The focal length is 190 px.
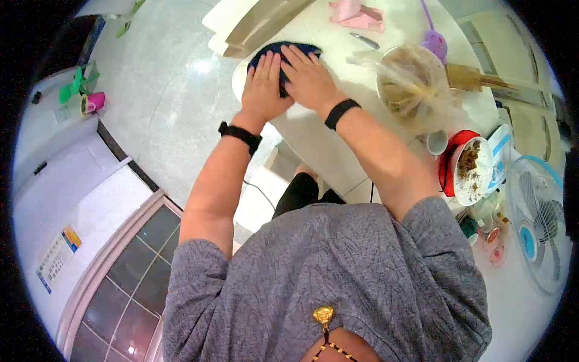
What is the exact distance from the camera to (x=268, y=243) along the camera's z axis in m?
0.26

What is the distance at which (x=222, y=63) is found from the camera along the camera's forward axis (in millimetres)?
935

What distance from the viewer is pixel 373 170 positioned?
0.882 ft

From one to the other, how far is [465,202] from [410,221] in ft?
1.36

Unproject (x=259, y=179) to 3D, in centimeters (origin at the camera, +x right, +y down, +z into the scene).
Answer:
(-15.8, -6.2, 79.7)

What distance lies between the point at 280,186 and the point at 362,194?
37.3cm

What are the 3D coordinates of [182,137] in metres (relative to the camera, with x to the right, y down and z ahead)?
(-0.850, -0.424, 1.164)

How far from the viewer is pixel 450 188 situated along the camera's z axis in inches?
16.17

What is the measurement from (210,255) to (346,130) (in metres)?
0.29

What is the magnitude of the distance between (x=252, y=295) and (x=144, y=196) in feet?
5.40

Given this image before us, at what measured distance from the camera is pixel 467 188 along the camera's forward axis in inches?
14.84

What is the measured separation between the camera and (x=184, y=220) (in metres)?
0.25

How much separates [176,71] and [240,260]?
1529 millimetres

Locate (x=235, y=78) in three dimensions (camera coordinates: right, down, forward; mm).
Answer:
(-145, -280, 370)

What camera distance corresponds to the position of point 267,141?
1251 millimetres

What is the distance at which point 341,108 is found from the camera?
0.968 ft

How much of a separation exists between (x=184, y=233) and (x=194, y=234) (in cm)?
2.2

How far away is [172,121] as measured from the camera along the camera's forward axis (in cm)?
111.9
